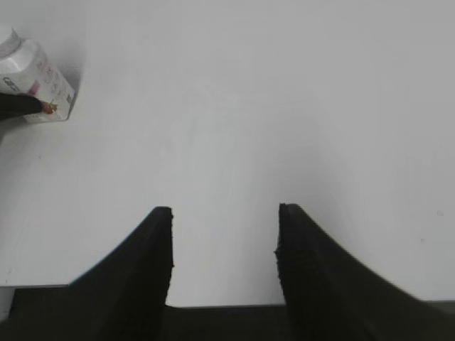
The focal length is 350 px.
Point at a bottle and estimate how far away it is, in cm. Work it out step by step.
Pixel: (27, 74)
Edges: (4, 93), (47, 60)
Size in pixels = √((47 − 4)² + (93 − 60)²) = 54 px
Actual size ≈ 6.2 cm
Depth = focal length × actual size ÷ size in pixels = 350 × 6.2 ÷ 54 = 40.2 cm
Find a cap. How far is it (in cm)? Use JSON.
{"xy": [10, 40], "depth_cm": 38.1}
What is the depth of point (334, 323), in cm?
6.8
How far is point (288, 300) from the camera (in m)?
0.109
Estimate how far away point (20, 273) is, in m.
0.373
